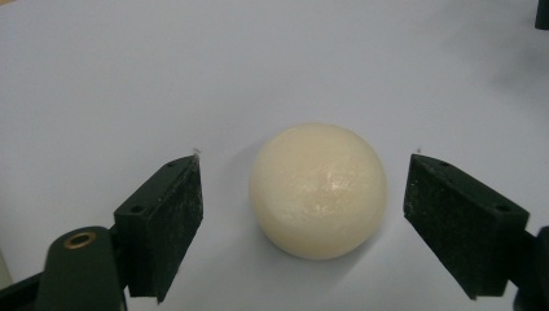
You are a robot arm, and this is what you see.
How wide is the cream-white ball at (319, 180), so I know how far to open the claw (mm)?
approximately 63 mm
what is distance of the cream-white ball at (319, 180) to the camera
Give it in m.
approximately 0.129 m
